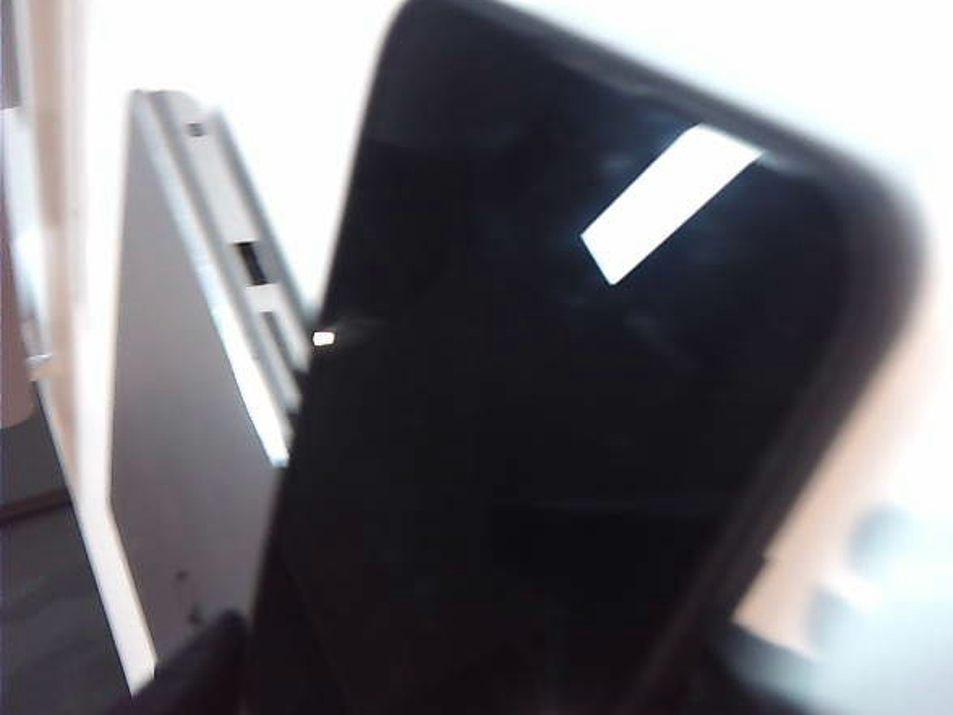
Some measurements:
Measured from the fingertips, the black phone is 5 centimeters away.
